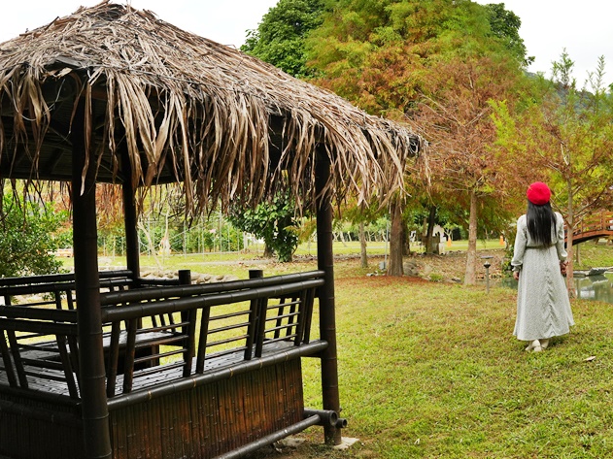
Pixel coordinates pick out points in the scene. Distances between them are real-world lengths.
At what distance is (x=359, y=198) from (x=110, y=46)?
172 cm

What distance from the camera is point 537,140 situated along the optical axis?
960 cm

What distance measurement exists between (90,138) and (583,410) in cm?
392

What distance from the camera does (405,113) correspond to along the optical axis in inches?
527

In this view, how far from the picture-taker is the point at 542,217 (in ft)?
21.7

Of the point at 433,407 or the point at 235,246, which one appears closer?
the point at 433,407

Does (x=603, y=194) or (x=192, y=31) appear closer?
(x=192, y=31)

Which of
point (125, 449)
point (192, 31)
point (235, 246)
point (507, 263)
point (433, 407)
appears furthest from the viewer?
point (235, 246)

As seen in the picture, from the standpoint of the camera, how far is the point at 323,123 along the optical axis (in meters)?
4.12

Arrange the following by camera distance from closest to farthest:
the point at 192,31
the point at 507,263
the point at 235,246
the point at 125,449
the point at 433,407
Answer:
1. the point at 125,449
2. the point at 192,31
3. the point at 433,407
4. the point at 507,263
5. the point at 235,246

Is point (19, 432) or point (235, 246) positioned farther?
point (235, 246)

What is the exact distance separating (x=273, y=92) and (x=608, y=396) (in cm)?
345

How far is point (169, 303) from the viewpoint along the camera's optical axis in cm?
359

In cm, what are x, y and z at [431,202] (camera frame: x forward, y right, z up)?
(1453, 271, 59)

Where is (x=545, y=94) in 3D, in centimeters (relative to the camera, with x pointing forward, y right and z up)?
(1059, 380, 215)

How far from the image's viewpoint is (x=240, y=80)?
3.91 m

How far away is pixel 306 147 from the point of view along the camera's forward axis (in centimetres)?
400

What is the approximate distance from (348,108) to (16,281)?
2.69 m

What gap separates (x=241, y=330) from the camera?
9566mm

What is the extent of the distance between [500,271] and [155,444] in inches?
648

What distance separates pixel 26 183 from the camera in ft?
13.9

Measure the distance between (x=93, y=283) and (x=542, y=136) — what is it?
7815mm

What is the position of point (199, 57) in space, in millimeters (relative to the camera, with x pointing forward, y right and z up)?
(4012, -624, 1010)
